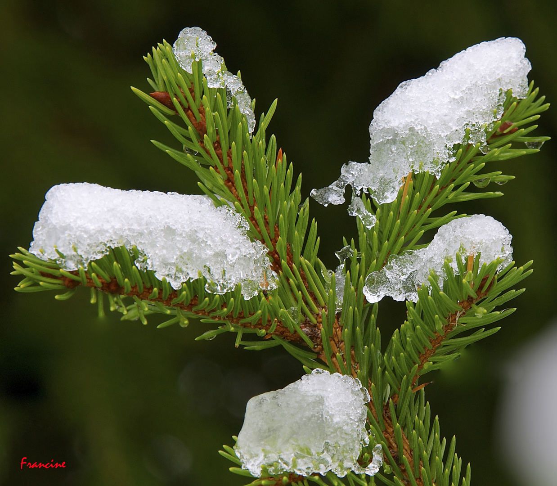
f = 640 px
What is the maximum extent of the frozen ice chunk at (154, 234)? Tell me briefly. I'd put the frozen ice chunk at (154, 234) at 6.3 cm.
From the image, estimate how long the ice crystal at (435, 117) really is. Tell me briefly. I'd say 7.5 cm.
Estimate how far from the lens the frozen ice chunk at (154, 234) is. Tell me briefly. Its depth is about 17.4 cm.
